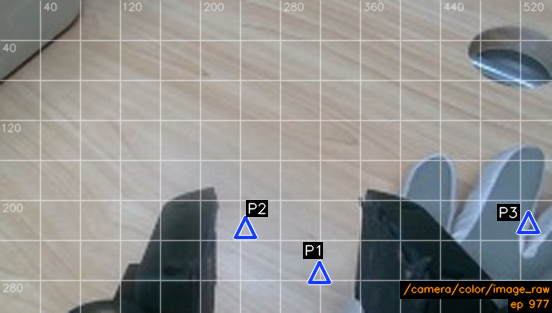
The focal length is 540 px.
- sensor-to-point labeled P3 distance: 22.1 centimetres
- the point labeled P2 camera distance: 25.4 centimetres
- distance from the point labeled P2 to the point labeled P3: 12.1 centimetres
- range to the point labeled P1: 23.8 centimetres
